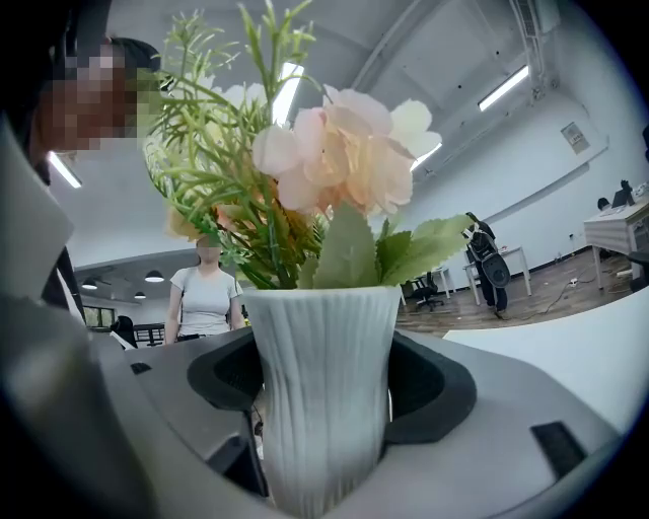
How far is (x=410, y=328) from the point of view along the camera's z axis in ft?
7.78

